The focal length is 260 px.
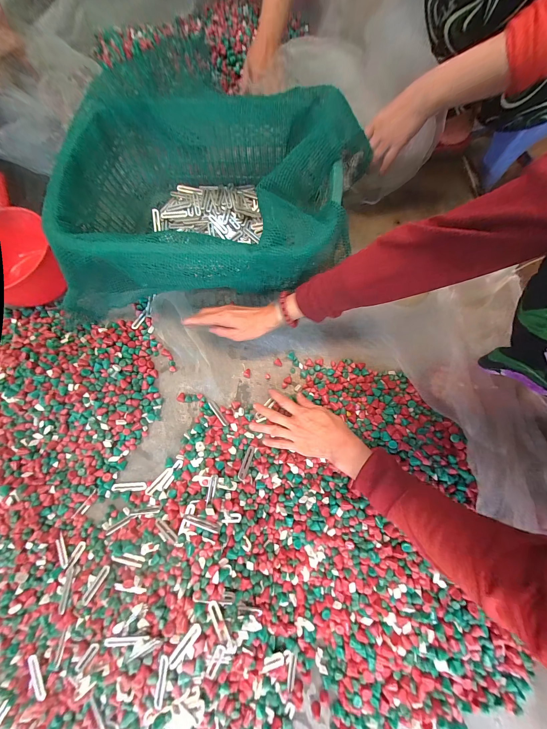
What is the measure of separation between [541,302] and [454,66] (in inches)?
17.70

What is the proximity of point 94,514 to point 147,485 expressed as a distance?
0.098 meters

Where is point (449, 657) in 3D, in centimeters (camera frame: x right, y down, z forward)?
(25.0, 41.5, 36.6)

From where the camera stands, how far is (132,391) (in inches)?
18.96

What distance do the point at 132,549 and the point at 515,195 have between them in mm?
625

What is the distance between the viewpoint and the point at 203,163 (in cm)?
54.9

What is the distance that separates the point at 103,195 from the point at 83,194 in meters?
0.046

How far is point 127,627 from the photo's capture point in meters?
0.357

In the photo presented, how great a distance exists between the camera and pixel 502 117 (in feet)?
1.702

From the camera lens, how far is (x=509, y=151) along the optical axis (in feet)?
2.119

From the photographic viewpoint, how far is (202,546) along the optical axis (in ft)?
1.227

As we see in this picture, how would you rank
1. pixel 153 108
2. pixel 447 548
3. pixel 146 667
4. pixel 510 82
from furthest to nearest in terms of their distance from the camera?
pixel 153 108
pixel 510 82
pixel 146 667
pixel 447 548

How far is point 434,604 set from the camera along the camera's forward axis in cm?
36.5

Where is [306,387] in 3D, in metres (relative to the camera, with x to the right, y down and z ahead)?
(0.062, 0.042, 0.485)

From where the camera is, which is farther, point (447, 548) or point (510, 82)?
point (510, 82)

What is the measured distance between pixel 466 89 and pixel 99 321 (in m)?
0.754

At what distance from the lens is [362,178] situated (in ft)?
1.686

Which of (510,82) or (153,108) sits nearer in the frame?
(510,82)

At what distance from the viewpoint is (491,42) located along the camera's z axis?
0.371 metres

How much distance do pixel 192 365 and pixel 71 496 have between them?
0.965ft

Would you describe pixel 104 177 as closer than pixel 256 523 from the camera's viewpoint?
No

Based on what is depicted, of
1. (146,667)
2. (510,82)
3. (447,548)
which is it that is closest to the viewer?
(447,548)

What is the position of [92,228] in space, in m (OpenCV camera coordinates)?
(-0.322, -0.243, 0.460)
